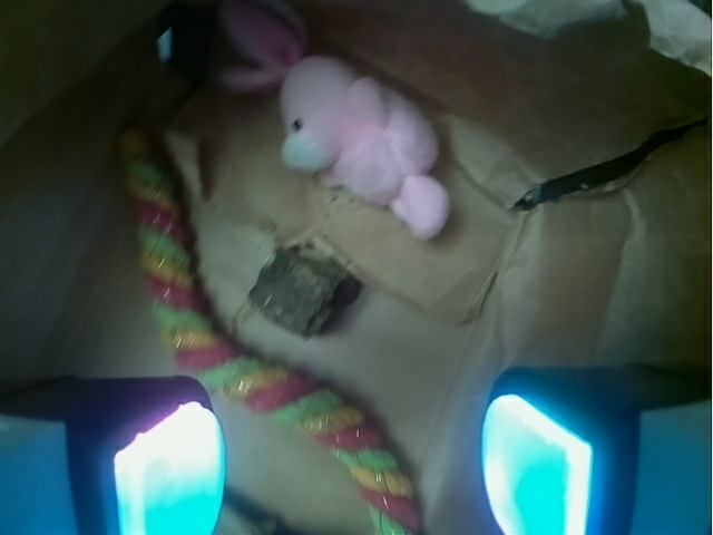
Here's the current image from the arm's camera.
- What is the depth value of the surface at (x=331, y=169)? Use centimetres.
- Somewhere near 15.3 centimetres.
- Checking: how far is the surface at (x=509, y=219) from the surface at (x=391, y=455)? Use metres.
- Estimated: 0.112 metres.
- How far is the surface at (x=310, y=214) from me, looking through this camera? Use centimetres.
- The camera is 16.5 centimetres from the surface at (x=310, y=214).
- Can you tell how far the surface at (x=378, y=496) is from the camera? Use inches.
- Approximately 5.4 inches.
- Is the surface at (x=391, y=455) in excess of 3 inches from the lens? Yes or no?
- yes
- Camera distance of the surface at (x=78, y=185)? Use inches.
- Depth: 5.9 inches.
